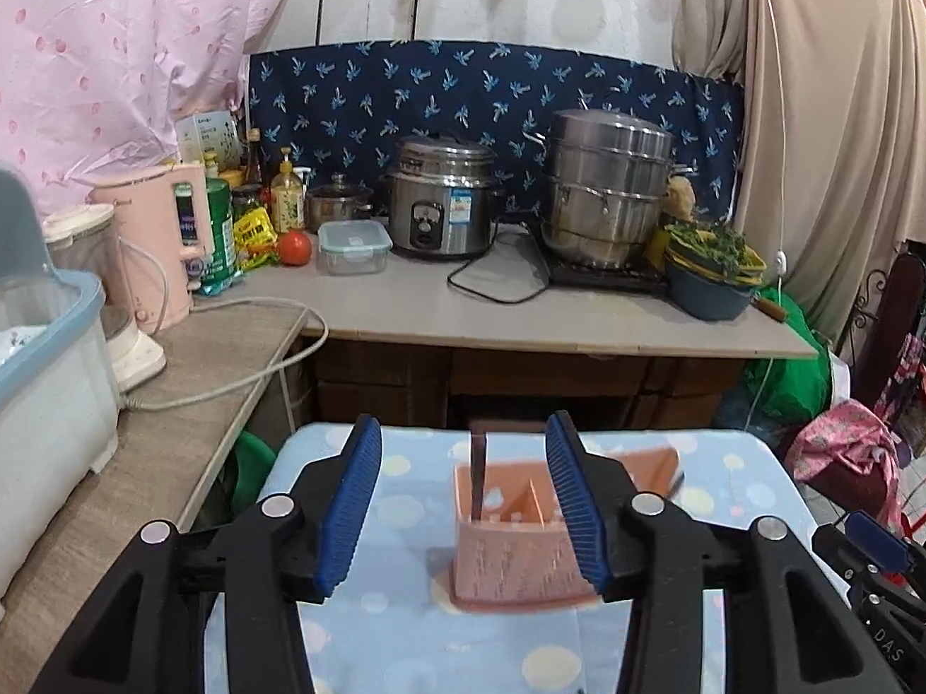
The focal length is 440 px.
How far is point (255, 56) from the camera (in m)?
0.989
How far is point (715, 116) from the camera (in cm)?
101.8
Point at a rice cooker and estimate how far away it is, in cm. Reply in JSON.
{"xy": [446, 192], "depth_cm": 89.7}
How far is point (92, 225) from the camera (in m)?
0.375
